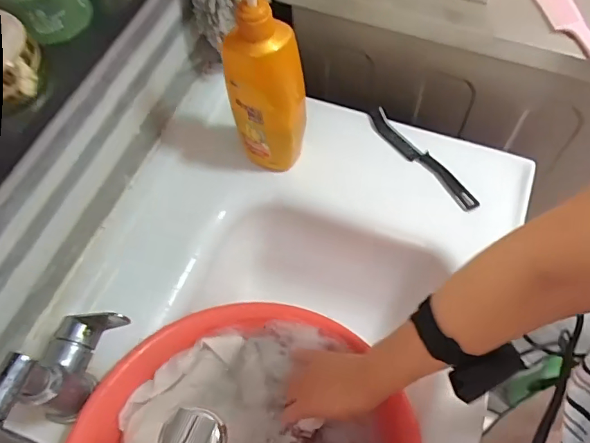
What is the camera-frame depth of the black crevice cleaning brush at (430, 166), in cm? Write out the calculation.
Opposite edges: (370, 113), (475, 209)
Actual span across the view ≈ 20.0 cm
Apparent span = √((475 - 370)² + (209 - 113)²) = 142 px
Focal length ≈ 460 px
Distance from the camera = focal length · actual span / apparent span = 460 · 20.0 / 142 = 64.8 cm
